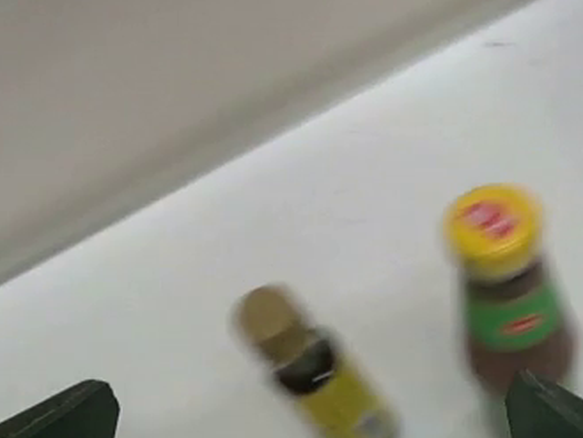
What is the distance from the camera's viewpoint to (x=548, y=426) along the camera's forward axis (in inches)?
4.55

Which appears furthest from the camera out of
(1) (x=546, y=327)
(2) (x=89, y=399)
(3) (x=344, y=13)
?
(3) (x=344, y=13)

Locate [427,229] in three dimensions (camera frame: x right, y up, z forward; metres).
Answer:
(0.094, -0.008, 0.478)

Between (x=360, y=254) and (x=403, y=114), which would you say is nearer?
(x=360, y=254)

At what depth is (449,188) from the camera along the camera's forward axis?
0.492 meters

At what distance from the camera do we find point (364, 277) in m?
0.473

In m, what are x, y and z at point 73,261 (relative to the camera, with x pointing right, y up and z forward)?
(-0.181, -0.037, 0.592)

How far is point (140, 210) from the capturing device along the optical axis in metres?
0.599

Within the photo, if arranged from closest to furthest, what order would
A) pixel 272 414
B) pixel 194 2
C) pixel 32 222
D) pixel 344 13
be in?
pixel 272 414 → pixel 194 2 → pixel 344 13 → pixel 32 222

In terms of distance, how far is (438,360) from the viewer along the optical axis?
0.417 meters

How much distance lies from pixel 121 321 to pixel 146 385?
0.212 ft

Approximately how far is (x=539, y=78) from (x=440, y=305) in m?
0.201

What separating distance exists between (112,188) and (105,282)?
3.83 inches

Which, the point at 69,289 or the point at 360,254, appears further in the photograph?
the point at 69,289

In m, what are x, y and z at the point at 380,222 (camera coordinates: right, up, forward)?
(0.063, -0.003, 0.497)

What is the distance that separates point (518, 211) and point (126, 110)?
40.2 centimetres

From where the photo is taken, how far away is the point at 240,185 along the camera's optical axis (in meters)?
0.571

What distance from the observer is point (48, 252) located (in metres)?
0.617

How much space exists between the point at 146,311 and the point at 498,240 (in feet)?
1.155

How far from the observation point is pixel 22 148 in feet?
1.865

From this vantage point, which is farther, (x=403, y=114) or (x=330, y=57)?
(x=330, y=57)

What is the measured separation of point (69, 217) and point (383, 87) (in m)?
0.294

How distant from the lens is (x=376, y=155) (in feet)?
1.761
